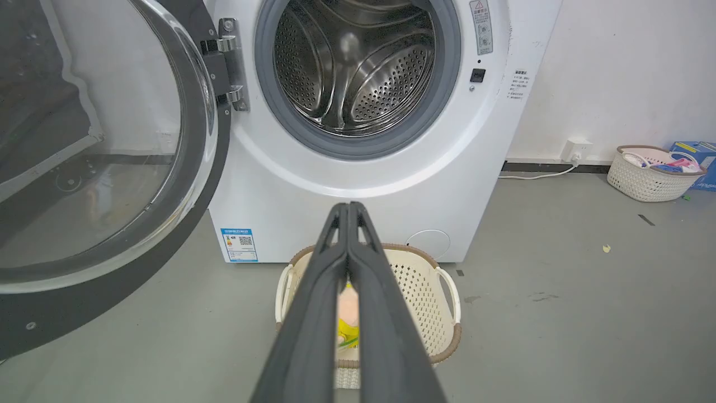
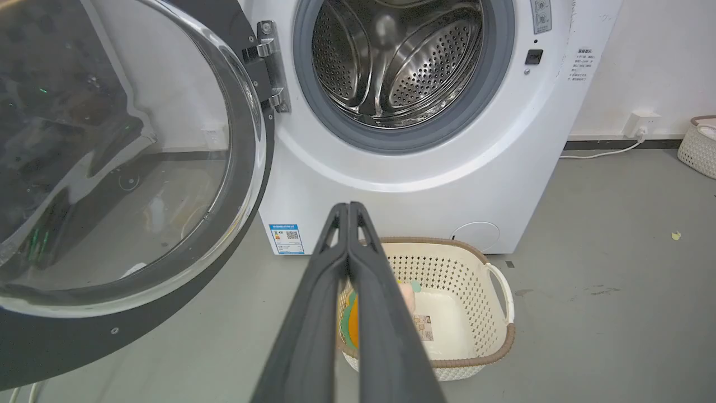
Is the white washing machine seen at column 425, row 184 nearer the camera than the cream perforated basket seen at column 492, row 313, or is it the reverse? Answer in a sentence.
The nearer to the camera, of the white washing machine seen at column 425, row 184 and the cream perforated basket seen at column 492, row 313, is the cream perforated basket.

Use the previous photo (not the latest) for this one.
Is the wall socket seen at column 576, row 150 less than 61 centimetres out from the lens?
no

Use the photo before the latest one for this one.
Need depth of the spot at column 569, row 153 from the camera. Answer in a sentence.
The camera sees the spot at column 569, row 153 at a depth of 113.5 centimetres.

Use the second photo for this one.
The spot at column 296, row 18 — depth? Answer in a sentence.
Along the camera's viewing axis, the spot at column 296, row 18 is 39.8 centimetres out.

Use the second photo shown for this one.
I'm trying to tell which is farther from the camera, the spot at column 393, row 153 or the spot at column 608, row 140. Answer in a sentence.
Between the spot at column 393, row 153 and the spot at column 608, row 140, the one lying at greater depth is the spot at column 608, row 140.

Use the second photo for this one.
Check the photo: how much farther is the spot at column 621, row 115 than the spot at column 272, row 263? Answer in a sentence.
From the camera, the spot at column 621, row 115 is more distant than the spot at column 272, row 263 by 24.5 centimetres.

